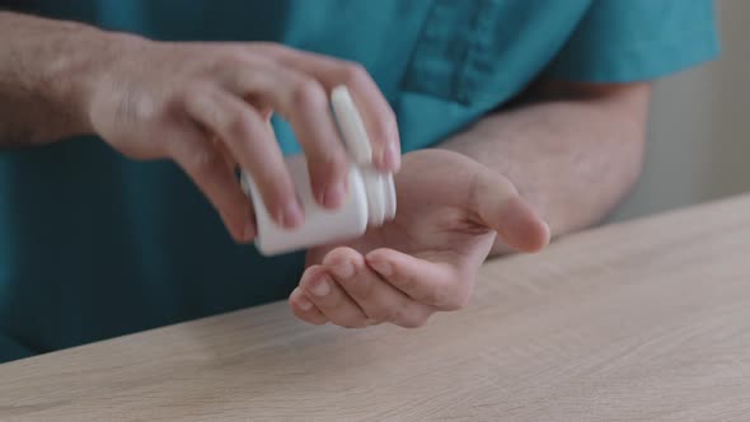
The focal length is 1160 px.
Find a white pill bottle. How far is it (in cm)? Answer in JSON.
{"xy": [318, 217], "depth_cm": 50.5}
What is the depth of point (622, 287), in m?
0.633
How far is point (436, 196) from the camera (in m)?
0.578
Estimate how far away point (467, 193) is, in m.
0.556
